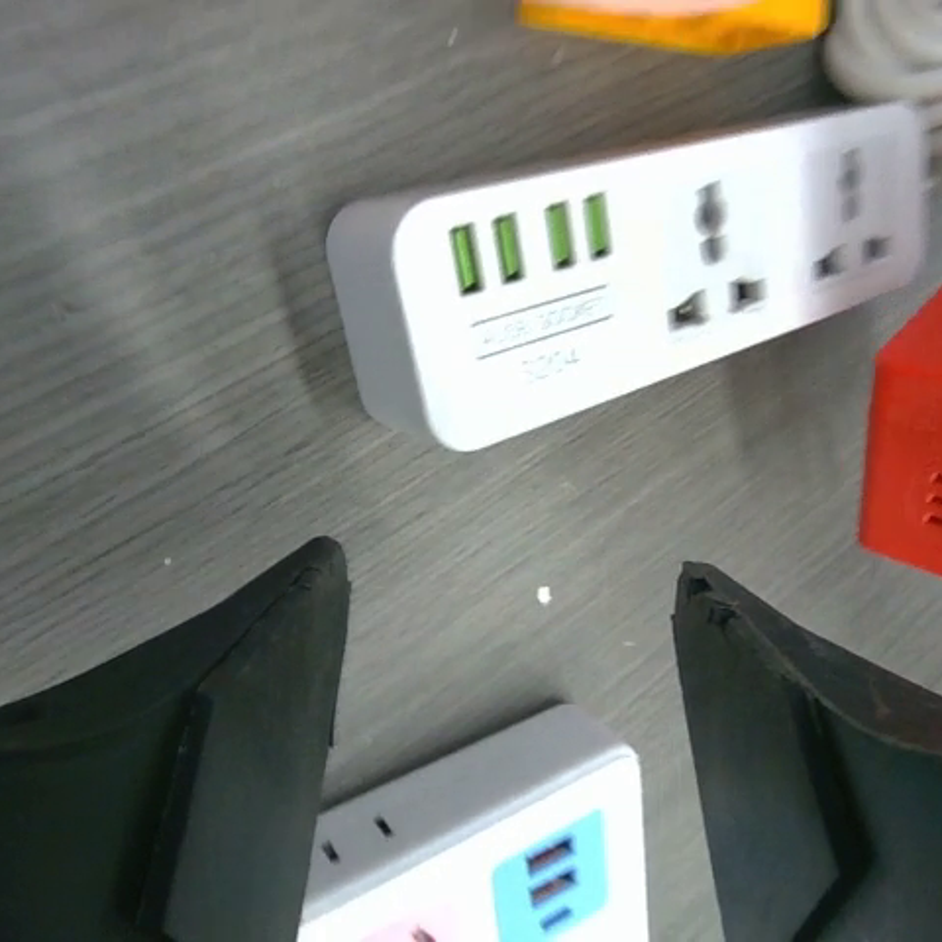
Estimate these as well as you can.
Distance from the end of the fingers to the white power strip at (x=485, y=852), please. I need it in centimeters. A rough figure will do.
8
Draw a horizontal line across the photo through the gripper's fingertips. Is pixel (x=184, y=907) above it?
no
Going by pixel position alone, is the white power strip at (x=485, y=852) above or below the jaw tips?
below
